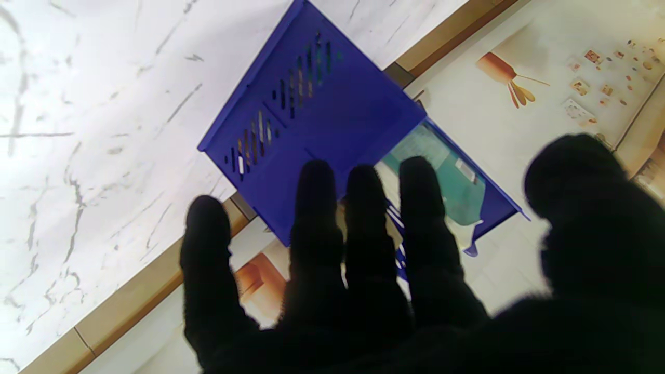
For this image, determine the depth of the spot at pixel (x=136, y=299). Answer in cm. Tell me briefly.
57.9 cm.
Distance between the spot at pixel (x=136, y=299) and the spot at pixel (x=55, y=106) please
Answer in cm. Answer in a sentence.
That's roughly 57.2 cm.
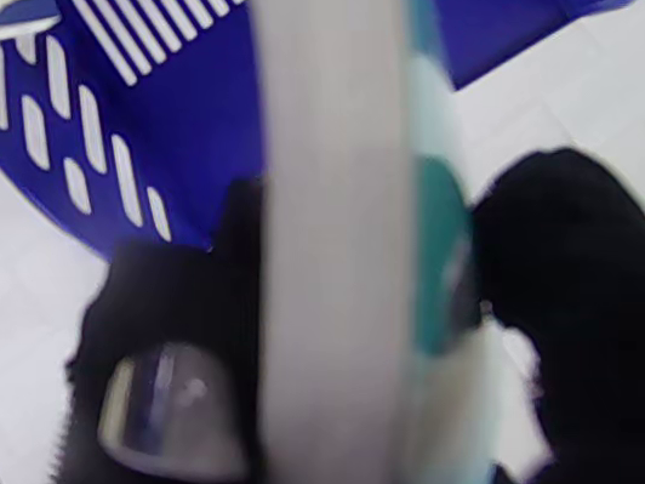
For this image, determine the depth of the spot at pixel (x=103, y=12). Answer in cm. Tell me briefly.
26.3 cm.
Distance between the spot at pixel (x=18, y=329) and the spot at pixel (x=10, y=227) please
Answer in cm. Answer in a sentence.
That's roughly 6.2 cm.
